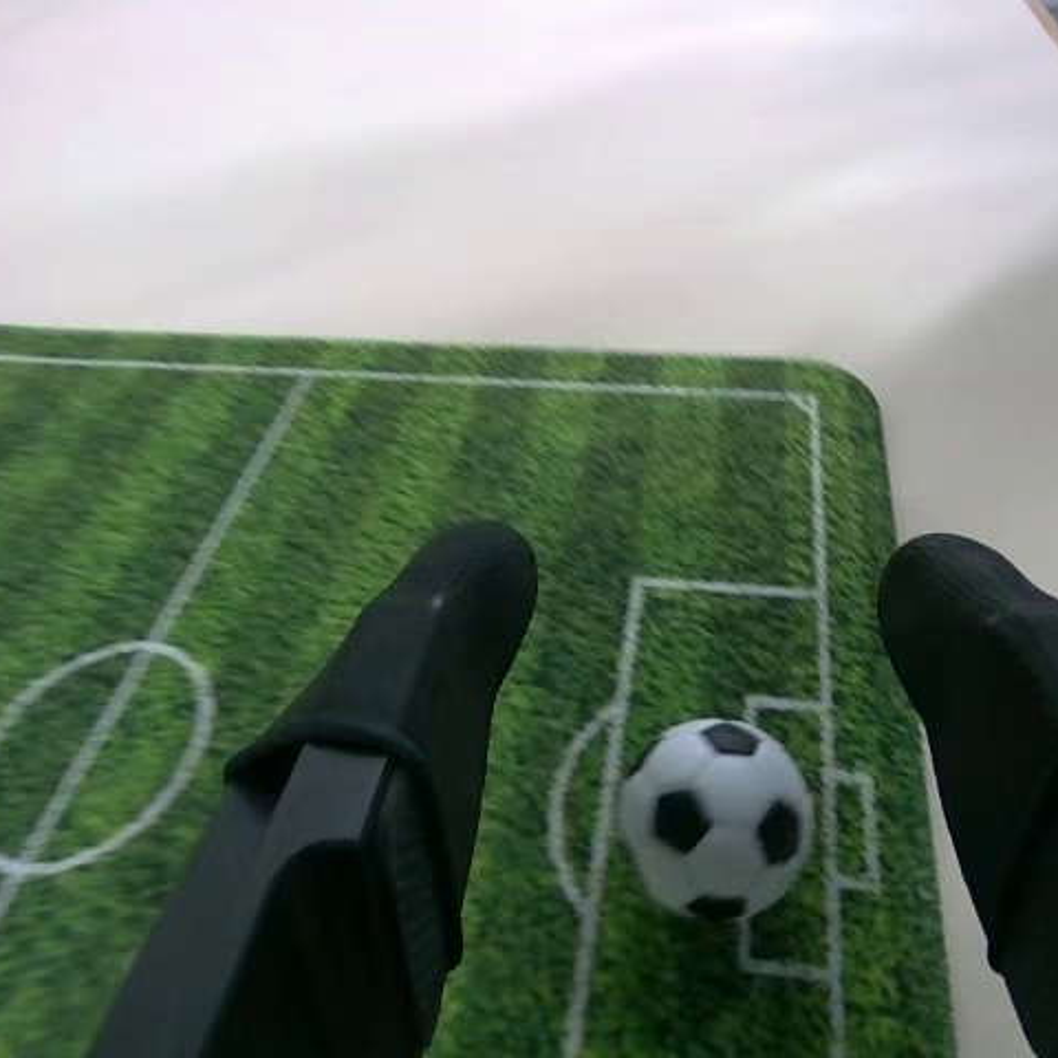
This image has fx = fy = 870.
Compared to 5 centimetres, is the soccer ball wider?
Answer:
no
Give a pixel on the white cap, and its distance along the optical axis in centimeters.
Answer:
not in frame
